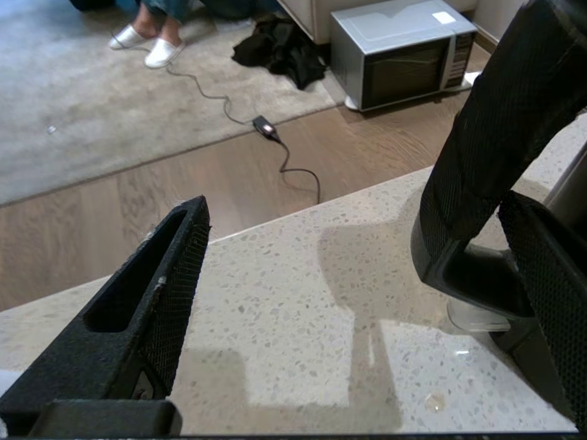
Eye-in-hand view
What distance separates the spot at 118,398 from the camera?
About 0.069 m
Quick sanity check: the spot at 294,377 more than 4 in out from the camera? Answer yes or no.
Yes
